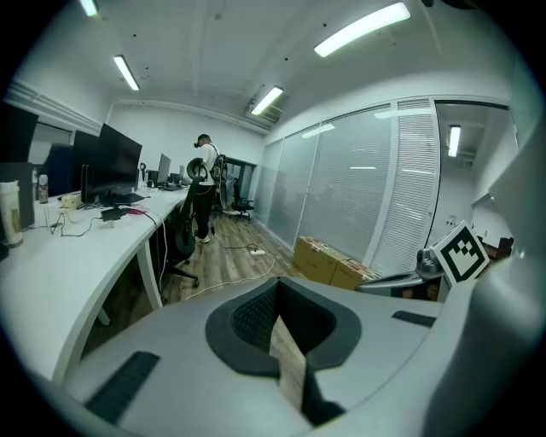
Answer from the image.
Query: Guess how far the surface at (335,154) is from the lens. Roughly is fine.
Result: 169 centimetres
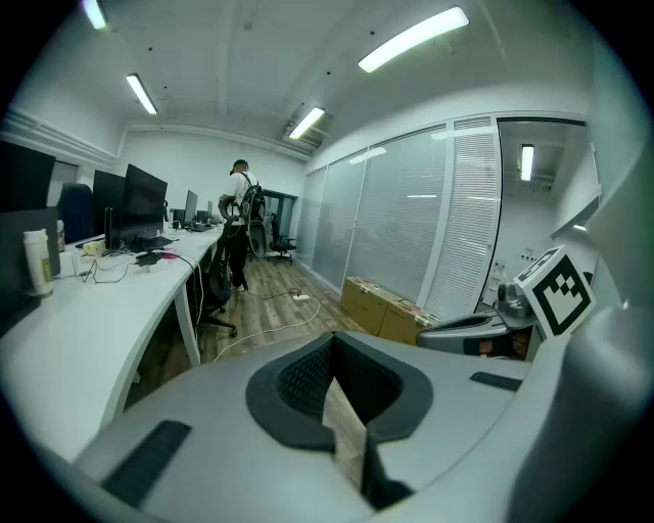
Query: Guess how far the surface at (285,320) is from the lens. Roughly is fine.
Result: 159 centimetres
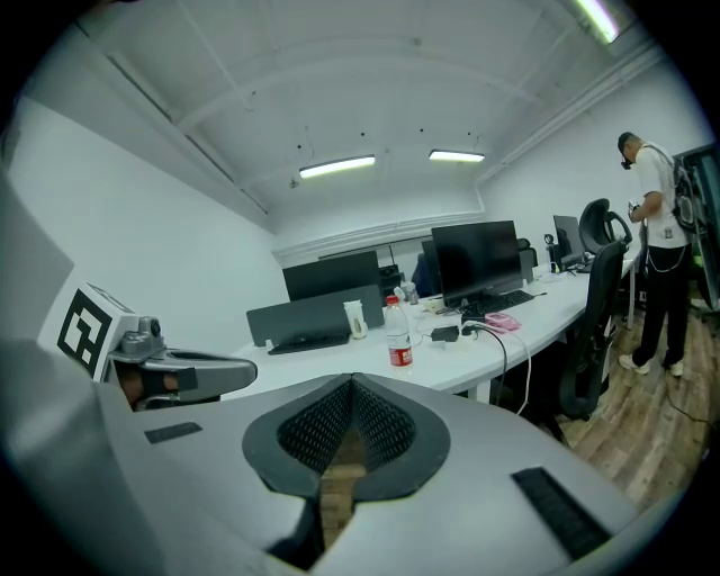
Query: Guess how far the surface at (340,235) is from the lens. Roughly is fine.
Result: 334 centimetres
